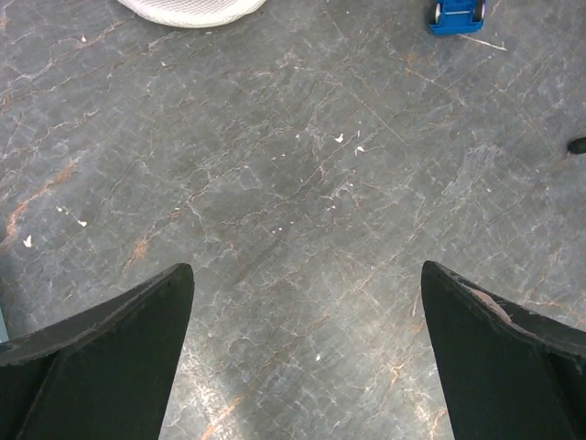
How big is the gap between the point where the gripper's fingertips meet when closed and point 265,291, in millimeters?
248

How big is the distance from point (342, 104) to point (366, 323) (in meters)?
0.24

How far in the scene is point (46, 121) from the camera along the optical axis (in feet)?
1.26

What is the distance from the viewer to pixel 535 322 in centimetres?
8.7

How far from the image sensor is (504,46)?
18.93 inches

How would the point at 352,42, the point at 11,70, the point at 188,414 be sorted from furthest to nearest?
1. the point at 352,42
2. the point at 11,70
3. the point at 188,414

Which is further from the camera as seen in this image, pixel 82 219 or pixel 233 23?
pixel 233 23

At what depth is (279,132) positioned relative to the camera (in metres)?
0.42

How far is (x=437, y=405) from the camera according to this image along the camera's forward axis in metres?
0.40

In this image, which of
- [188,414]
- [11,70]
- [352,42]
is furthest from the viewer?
[352,42]

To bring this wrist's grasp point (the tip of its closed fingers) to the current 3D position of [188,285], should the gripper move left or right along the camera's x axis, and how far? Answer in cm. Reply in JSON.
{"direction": "left", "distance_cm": 4.2}

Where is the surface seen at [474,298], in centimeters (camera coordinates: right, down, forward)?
(4.8, 2.1, 10.2)

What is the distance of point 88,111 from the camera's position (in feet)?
1.29

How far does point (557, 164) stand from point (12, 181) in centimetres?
58.7

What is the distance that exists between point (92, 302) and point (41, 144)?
0.16 m

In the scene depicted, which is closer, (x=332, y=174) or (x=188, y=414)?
(x=188, y=414)

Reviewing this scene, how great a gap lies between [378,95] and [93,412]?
1.396 ft

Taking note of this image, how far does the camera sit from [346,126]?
43.1cm

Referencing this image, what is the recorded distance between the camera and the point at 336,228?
0.41m

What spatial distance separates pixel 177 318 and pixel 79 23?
398mm

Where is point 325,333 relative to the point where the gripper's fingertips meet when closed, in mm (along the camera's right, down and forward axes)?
(28, 93, 242)

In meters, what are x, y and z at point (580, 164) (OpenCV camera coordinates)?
(0.355, -0.069, 0.470)

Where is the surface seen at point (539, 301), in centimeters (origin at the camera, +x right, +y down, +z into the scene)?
(27.9, 9.1, 43.2)

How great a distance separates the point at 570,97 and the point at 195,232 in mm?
487

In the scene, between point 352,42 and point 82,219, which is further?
point 352,42

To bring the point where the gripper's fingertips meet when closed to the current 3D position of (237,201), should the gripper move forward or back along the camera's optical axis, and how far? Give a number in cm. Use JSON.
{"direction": "forward", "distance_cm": 25.0}

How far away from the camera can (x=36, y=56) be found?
393 millimetres
